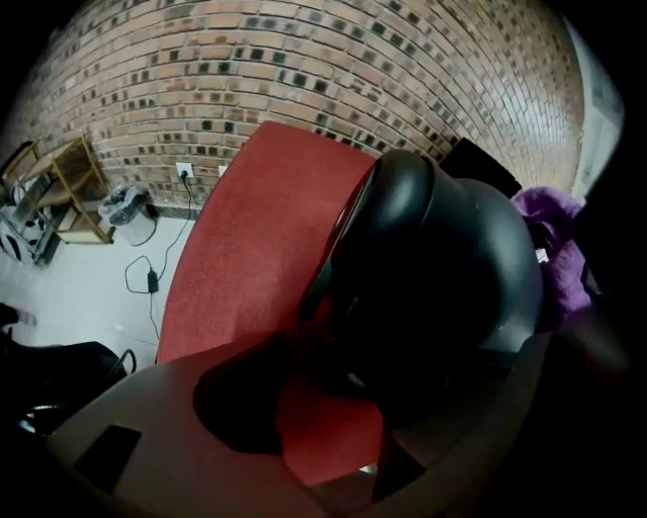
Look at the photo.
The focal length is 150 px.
The depth of point x=378, y=125 is 0.51 m.
The range from the camera to point x=203, y=136 is 0.46 m.
Measured from the camera, point x=339, y=155 is 0.31 m away.
Of the two, point x=387, y=146 and point x=359, y=175, the farther is point x=387, y=146.
Measured from the camera, point x=280, y=199 is 0.17 m away.
The distance from the camera to point x=372, y=149 comes out to 0.60 m.
